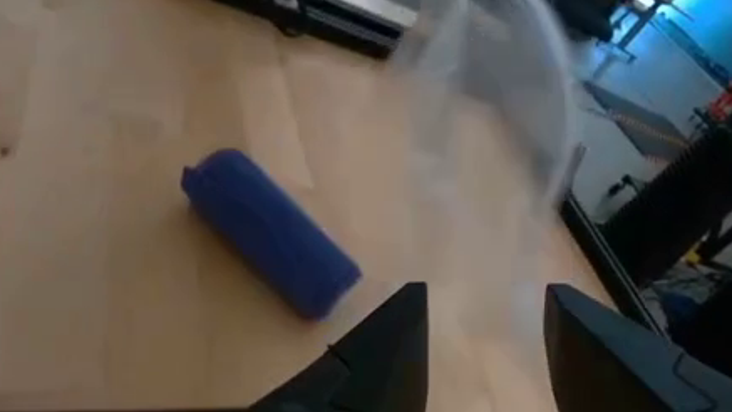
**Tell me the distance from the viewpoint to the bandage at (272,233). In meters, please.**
About 0.307 m from the camera.

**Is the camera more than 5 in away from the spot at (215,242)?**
Yes.

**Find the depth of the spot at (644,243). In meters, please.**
Depth: 0.958 m.

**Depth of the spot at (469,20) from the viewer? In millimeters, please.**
I'd say 196 mm.

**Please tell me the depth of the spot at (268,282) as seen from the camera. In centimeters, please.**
Maybe 32.3 cm.

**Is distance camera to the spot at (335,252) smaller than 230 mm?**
No.

